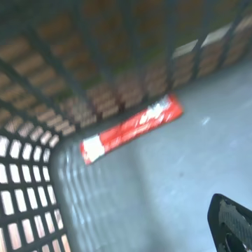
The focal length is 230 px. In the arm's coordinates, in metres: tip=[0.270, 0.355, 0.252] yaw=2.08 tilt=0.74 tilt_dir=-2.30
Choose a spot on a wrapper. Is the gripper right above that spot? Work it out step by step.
Wrapper: pixel (130, 129)
Where the gripper would land: (142, 189)
Error right in the picture ≈ -0.013 m
Error up in the picture ≈ 0.083 m
Picture right, in the arm's axes = (cos(yaw), sin(yaw)) = (cos(2.08), sin(2.08)) = (-0.487, 0.873)
Picture up, in the arm's axes = (-sin(yaw), cos(yaw)) = (-0.873, -0.487)
Move = error right · picture right + error up · picture up = -0.013 · (-0.487, 0.873) + 0.083 · (-0.873, -0.487) = (-0.066, -0.052) m
Goal = tip + move = (0.270, 0.355) + (-0.066, -0.052) = (0.204, 0.303) m
Distance to move = √((-0.066)² + (-0.052)²) = 0.084 m
Lined up (within 0.02 m)? 0.084 ≥ 0.02, so no
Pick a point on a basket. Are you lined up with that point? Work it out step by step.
Basket: pixel (12, 92)
Where the gripper would land: (142, 189)
Error right in the picture ≈ -0.096 m
Error up in the picture ≈ 0.087 m
Picture right, in the arm's axes = (cos(yaw), sin(yaw)) = (cos(2.08), sin(2.08)) = (-0.487, 0.873)
Picture up, in the arm's axes = (-sin(yaw), cos(yaw)) = (-0.873, -0.487)
Move = error right · picture right + error up · picture up = -0.096 · (-0.487, 0.873) + 0.087 · (-0.873, -0.487) = (-0.029, -0.126) m
Goal = tip + move = (0.270, 0.355) + (-0.029, -0.126) = (0.241, 0.229) m
Distance to move = √((-0.029)² + (-0.126)²) = 0.129 m
Lined up (within 0.02 m)? 0.129 ≥ 0.02, so no
